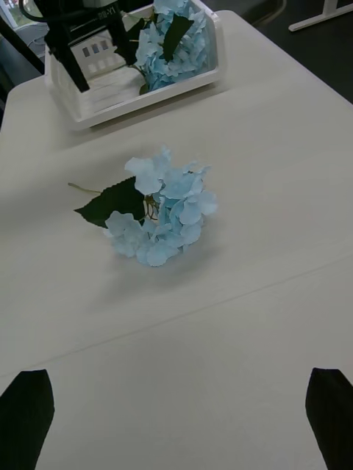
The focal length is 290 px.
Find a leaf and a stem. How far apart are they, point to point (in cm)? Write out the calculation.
Leaf: pixel (125, 196), depth ~ 35.0 cm
Stem: pixel (73, 185), depth ~ 55.5 cm
Gap in the image plane ~ 14.3 cm
Depth gap = 55.5 - 35.0 = 20.5 cm
Total distance = sqrt(gap in the image plane**2 + depth gap**2) = sqrt(14.3**2 + 20.5**2) = 25.0 cm
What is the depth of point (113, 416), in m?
0.313
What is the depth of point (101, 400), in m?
0.326
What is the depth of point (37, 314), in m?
0.409
